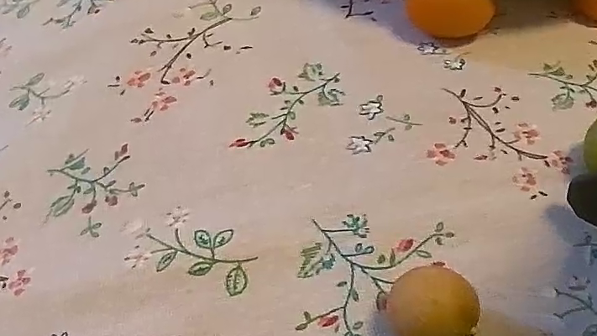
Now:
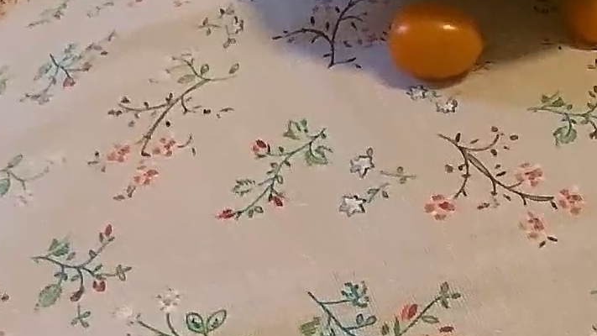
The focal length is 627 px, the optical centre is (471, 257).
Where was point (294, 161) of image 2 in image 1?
[307, 100]
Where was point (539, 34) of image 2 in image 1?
[547, 7]
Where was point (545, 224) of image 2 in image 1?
[537, 180]
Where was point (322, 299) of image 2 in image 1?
[325, 227]
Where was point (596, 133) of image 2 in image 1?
[592, 103]
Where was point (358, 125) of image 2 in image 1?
[369, 73]
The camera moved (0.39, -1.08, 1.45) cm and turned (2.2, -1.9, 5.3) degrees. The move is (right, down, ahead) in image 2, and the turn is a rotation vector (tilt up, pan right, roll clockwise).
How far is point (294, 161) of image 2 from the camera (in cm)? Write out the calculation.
Same point in image 1: (307, 100)
Lens distortion: too large to triangulate
Depth by eye ≈ 21.9 cm
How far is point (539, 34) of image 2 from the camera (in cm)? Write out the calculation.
Same point in image 1: (547, 7)
Lens distortion: too large to triangulate
Depth by eye ≈ 26.9 cm
